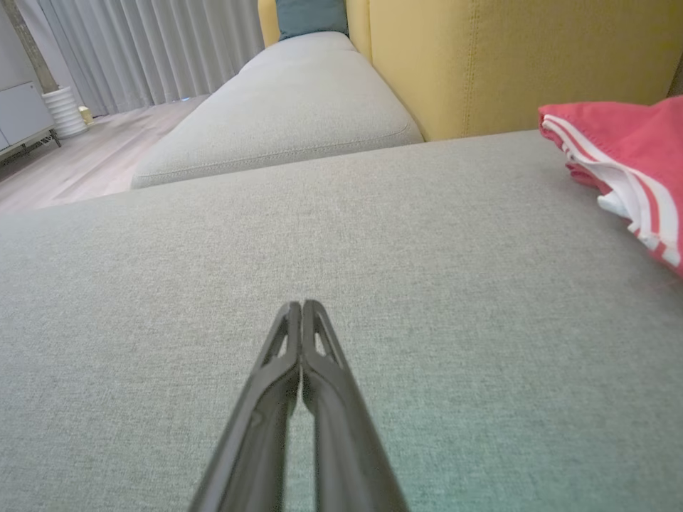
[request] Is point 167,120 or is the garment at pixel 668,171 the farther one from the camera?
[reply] Point 167,120
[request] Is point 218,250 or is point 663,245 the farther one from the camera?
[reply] Point 218,250
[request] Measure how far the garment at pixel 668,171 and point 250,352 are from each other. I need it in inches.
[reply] Approximately 10.1in
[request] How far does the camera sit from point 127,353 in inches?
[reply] Approximately 7.5in
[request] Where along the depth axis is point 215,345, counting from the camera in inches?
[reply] Approximately 7.5in
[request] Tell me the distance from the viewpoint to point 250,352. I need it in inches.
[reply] Approximately 7.3in
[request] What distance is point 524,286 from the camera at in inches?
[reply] Approximately 8.1in
